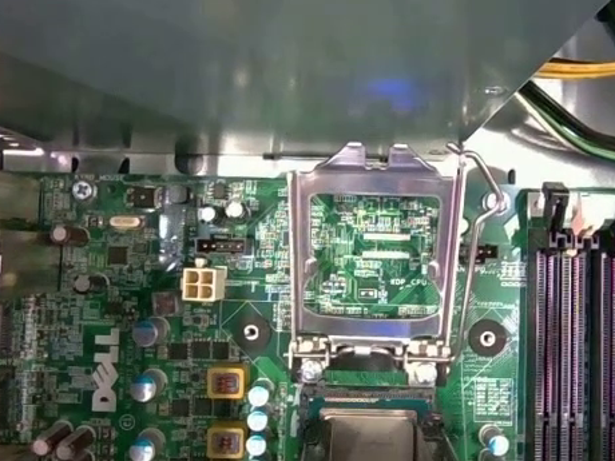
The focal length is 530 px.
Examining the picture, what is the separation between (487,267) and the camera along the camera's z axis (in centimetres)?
16.6

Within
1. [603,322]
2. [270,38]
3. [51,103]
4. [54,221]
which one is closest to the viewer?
[270,38]

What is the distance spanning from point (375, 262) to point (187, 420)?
78 mm

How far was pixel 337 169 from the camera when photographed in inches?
5.58

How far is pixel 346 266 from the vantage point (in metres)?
0.169

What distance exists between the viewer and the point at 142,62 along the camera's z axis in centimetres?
9.7

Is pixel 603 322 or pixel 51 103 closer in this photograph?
pixel 51 103

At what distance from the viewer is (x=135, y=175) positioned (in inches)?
6.93

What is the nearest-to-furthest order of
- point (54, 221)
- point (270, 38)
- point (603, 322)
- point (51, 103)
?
point (270, 38)
point (51, 103)
point (603, 322)
point (54, 221)

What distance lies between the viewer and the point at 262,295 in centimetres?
17.1

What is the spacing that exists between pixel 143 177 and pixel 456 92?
110mm

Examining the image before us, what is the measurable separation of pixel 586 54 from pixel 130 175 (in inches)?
6.33

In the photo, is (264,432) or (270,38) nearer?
(270,38)

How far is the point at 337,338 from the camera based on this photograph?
0.164 m

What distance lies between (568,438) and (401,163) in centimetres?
10.1

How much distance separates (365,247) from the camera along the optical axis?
169mm

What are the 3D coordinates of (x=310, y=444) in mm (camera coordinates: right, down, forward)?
(1, 58, 142)

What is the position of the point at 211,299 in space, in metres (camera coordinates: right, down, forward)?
(-0.028, 0.021, 0.161)

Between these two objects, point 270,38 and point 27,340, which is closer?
point 270,38

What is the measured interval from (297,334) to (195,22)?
0.107m

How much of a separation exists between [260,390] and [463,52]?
0.382 feet

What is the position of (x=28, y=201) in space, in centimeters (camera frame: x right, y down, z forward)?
(-8.7, -0.9, 17.2)

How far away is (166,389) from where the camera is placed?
0.562 ft
